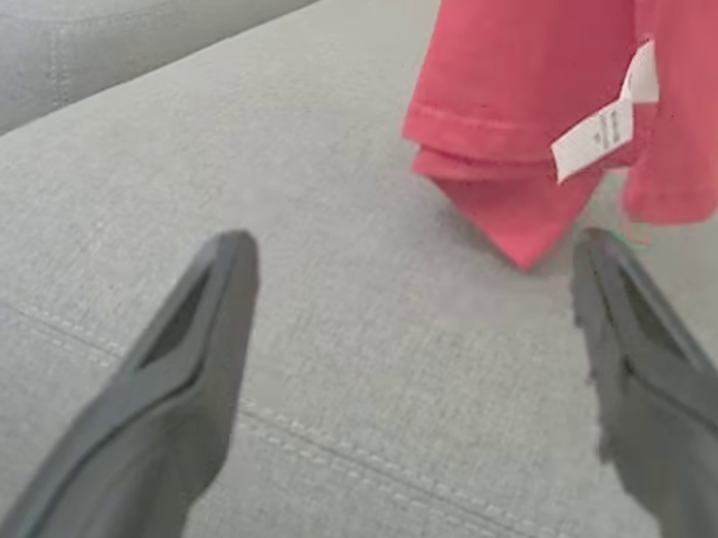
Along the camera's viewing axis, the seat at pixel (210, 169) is 0.44 metres out.
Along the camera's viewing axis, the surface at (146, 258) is 0.39 metres out.
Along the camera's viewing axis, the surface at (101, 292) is 0.38 metres out.
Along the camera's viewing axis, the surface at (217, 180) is 0.43 metres out.
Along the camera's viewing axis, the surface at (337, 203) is 0.42 metres out.
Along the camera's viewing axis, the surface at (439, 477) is 0.32 metres out.
